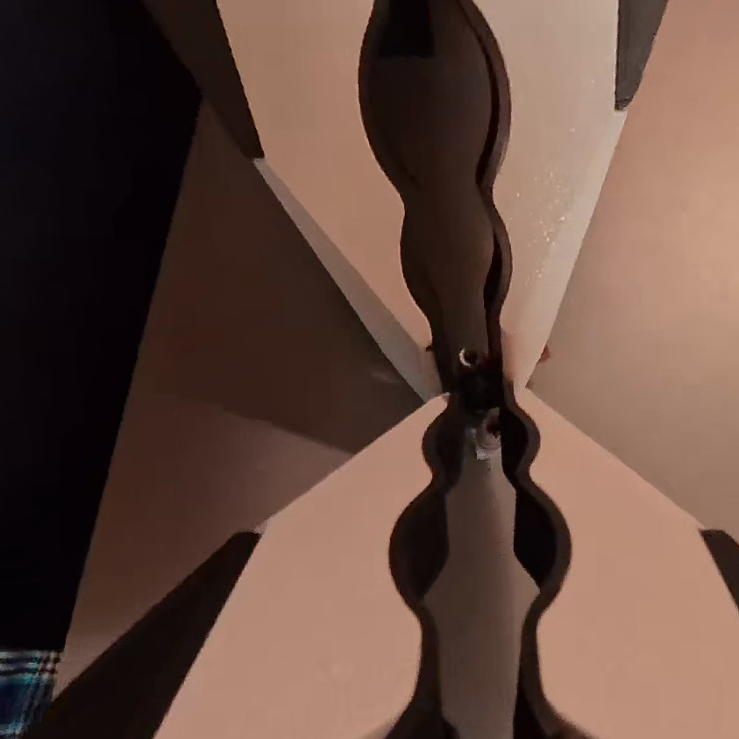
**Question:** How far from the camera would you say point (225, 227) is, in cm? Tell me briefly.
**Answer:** From the viewpoint of this photo, point (225, 227) is 20 cm away.

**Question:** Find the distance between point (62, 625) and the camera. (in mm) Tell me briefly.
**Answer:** Point (62, 625) has a depth from the camera of 186 mm.

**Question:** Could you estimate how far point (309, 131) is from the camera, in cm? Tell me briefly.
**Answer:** Point (309, 131) appears at a camera distance of 13 cm.

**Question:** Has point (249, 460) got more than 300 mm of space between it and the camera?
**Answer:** No

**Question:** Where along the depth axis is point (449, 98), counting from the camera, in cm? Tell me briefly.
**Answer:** Measured from the camera, point (449, 98) is 20 cm away.

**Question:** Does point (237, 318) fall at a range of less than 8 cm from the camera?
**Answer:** No

